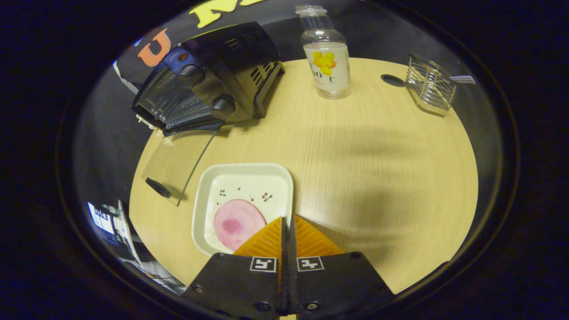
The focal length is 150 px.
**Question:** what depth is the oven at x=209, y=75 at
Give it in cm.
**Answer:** about 12.3 centimeters

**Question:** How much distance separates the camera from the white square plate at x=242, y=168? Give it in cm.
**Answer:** about 17.4 centimeters

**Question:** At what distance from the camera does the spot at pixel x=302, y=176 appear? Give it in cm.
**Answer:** about 16.3 centimeters

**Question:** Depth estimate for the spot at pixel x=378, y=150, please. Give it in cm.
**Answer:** about 14.6 centimeters

